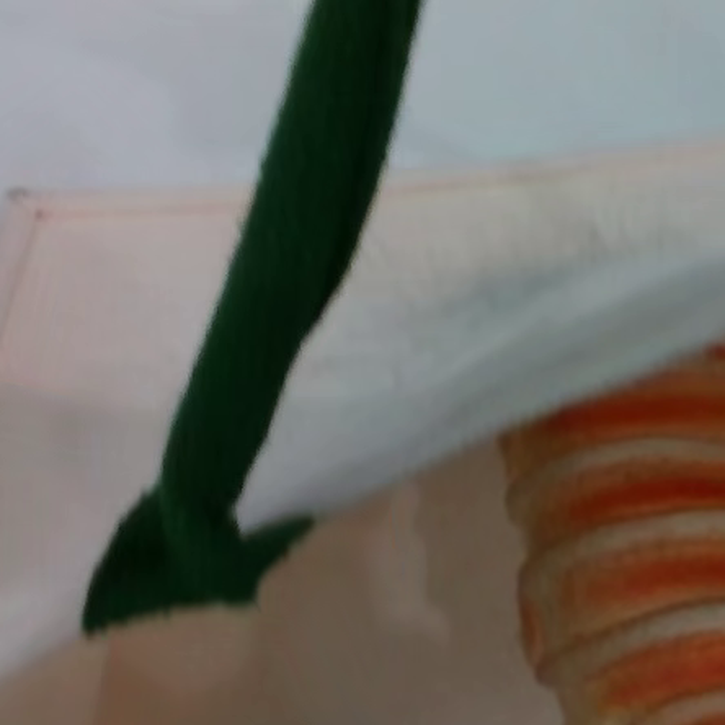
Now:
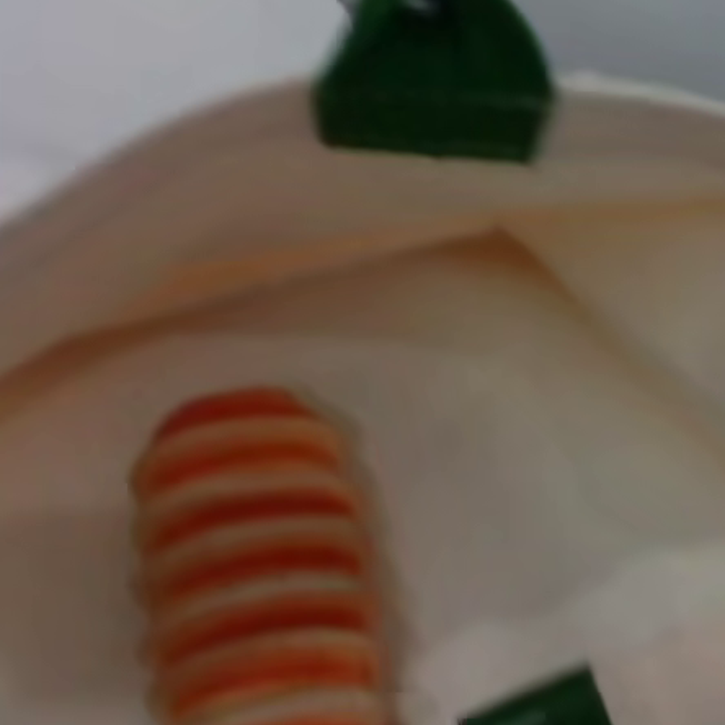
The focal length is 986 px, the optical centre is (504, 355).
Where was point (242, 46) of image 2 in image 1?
[686, 23]
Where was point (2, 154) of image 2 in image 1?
[466, 91]
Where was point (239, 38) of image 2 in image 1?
[683, 14]
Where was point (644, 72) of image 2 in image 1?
out of view
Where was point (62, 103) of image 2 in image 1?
[519, 51]
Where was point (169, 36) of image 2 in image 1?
[617, 1]
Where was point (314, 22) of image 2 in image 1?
out of view
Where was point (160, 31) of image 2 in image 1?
out of view
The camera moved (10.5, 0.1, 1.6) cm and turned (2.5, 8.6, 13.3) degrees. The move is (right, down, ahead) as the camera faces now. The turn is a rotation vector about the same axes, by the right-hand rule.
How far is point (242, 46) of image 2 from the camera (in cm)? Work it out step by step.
Match in image 1: (686, 23)
Lens distortion: small
Corrected for the turn = (686, 23) rotated by (-2.5, -8.6, -13.3) degrees = (462, 58)
Parallax in x = 462 − 242 = 220 px
Pixels from centre = 462 − 504 = -42 px
Depth = (focal length × move right − pixels from centre × move ahead) / parallax = (986 × 10.5 − (-42) × 1.6) / 220 = (10353 − (-67.2)) / 220 = 10420.2 / 220 = 47.4 cm
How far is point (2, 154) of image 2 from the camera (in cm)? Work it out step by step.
Match in image 1: (466, 91)
Lens distortion: small
Corrected for the turn = (466, 91) rotated by (-2.5, -8.6, -13.3) degrees = (262, 164)
Parallax in x = 262 − 2 = 260 px
Pixels from centre = 262 − 504 = -242 px
Depth = (focal length × move right − pixels from centre × move ahead) / parallax = (986 × 10.5 − (-242) × 1.6) / 260 = (10353 − (-387.2)) / 260 = 10740.2 / 260 = 41.3 cm
